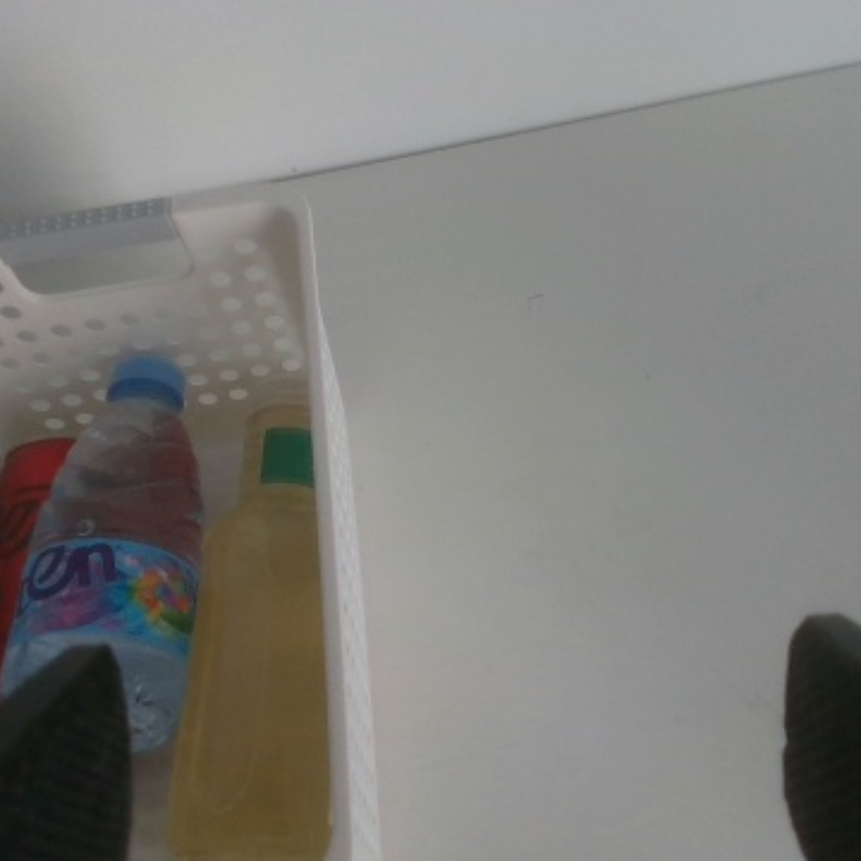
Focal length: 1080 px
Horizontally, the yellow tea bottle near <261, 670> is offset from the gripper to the left.
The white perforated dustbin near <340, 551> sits 24.4 cm from the gripper's fingertips.
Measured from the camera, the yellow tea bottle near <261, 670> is 38.7 cm away.
